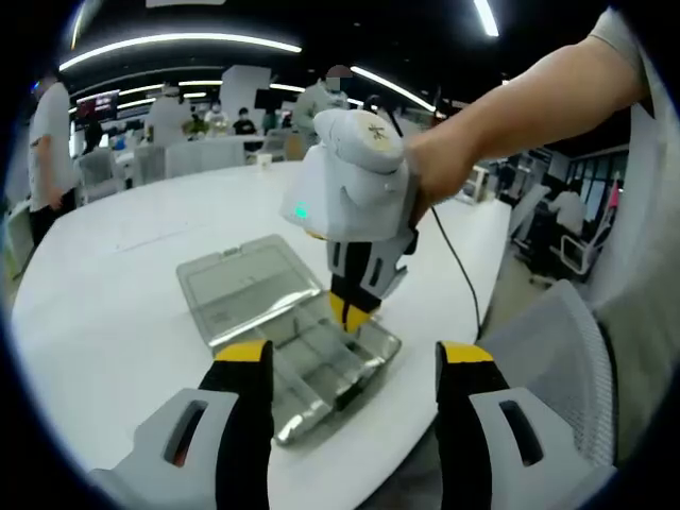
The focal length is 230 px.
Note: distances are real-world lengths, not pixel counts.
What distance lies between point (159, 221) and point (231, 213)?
0.22 meters

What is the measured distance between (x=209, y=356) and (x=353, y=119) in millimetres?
274

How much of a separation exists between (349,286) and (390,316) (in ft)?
0.47

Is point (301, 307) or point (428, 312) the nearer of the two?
point (301, 307)

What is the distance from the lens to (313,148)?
11.9 cm

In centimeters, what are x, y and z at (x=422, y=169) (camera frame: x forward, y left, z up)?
(15.2, -5.3, 5.7)

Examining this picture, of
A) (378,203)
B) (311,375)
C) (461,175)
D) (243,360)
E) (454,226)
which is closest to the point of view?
(243,360)

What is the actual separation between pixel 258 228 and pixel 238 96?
15.816 feet

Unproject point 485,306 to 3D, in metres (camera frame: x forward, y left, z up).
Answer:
(0.360, -0.255, -0.111)

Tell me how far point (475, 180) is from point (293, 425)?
1329 mm

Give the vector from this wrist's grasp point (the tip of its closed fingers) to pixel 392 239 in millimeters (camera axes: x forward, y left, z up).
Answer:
(39, -34, 56)

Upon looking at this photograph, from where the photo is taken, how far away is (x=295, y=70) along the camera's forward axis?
3597mm

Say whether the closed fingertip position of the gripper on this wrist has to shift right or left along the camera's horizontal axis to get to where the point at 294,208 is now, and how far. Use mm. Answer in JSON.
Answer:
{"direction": "left", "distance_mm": 29}

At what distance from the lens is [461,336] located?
0.967ft

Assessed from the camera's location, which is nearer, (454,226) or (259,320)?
(259,320)

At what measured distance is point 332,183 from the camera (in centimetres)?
11.2

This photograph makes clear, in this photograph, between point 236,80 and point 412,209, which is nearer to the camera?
point 412,209

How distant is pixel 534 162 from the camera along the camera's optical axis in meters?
3.32

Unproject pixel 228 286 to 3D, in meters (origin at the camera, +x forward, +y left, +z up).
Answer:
(0.247, 0.148, -0.048)

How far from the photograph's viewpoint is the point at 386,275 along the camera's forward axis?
17.7cm

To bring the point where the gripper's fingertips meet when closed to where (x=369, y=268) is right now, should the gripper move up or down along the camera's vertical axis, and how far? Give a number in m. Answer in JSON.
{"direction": "up", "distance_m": 0.034}

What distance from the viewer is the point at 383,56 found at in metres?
3.08

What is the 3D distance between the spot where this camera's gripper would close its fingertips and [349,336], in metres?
0.16

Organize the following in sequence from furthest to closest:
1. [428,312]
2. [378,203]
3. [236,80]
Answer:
[236,80] > [428,312] > [378,203]

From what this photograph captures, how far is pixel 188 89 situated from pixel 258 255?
5.29m

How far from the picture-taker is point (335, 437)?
15.9 cm

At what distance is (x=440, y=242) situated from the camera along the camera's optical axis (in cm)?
56.9
